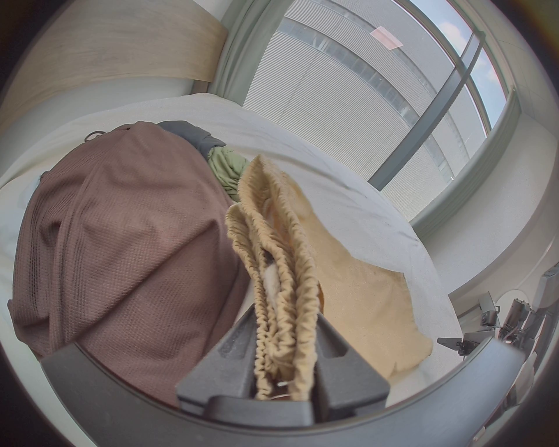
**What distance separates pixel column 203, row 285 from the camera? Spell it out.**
One hundred twenty-six millimetres

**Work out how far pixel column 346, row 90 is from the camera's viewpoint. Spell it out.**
Eight hundred twenty-eight millimetres

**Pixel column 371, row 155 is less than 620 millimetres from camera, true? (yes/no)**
No

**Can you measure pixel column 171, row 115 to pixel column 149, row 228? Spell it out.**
Four hundred sixty-two millimetres

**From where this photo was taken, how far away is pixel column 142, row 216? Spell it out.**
One hundred two millimetres

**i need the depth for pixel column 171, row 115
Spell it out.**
Three hundred thirty-two millimetres

